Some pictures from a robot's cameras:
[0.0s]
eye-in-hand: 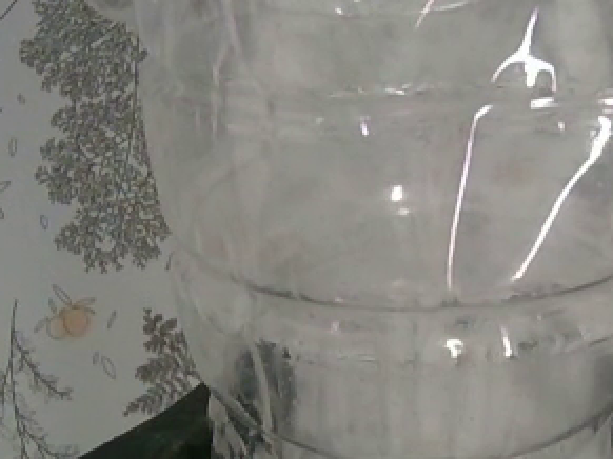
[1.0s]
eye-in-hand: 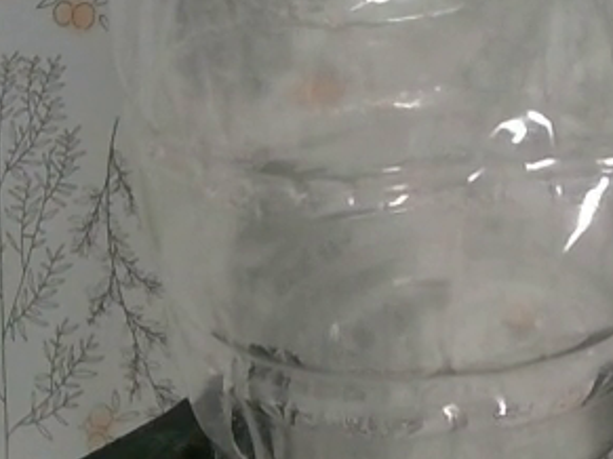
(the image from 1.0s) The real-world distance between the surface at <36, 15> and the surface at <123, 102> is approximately 48 millimeters.
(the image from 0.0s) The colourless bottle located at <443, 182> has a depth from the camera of 84 millimeters.
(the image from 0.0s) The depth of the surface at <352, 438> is 92 millimeters.
